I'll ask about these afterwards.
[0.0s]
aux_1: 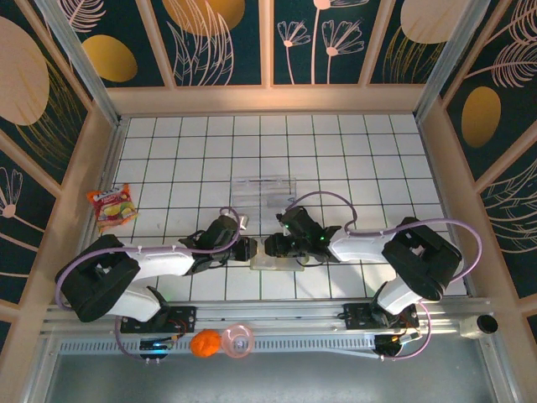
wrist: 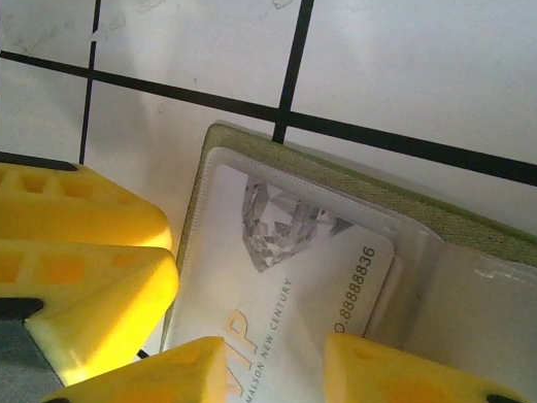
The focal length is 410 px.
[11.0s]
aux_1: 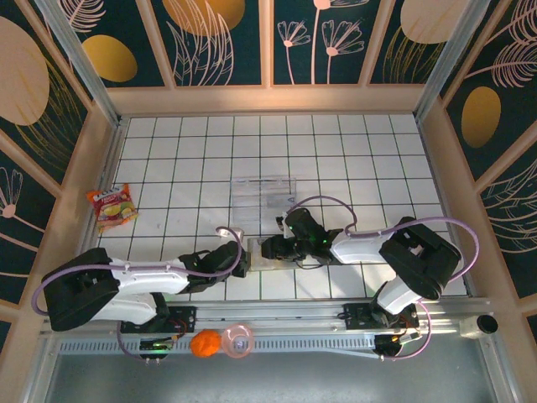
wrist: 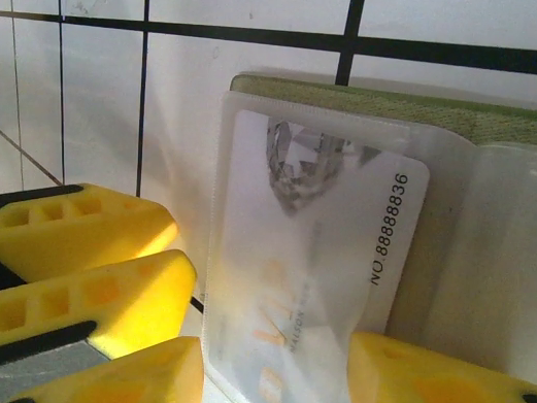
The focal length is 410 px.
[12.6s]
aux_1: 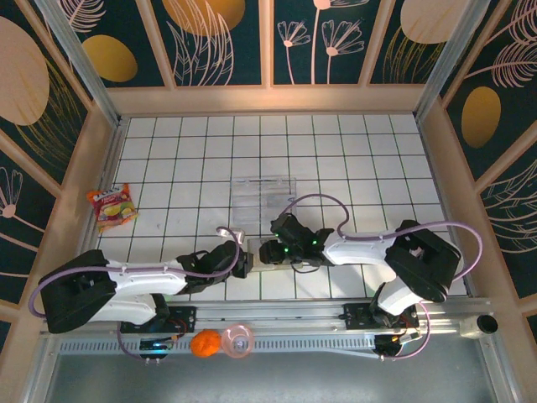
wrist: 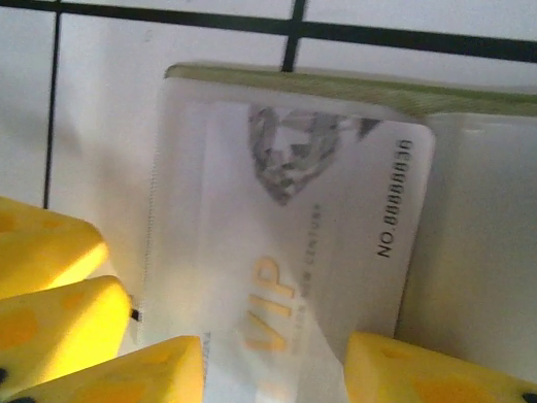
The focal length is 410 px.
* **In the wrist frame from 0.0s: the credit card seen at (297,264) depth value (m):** 0.103
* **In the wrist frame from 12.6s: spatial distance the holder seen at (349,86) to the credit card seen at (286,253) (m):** 0.042
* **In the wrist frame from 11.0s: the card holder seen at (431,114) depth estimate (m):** 0.082
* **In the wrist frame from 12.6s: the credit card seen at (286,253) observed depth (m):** 0.099
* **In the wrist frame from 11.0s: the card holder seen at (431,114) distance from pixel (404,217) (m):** 0.021
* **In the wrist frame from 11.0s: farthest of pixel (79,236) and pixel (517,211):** pixel (79,236)
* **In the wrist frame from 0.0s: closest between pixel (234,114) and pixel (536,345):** pixel (536,345)
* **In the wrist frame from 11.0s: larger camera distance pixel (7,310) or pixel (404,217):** pixel (7,310)
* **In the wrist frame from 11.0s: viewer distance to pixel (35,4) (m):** 0.253
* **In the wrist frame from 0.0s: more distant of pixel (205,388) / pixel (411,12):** pixel (411,12)
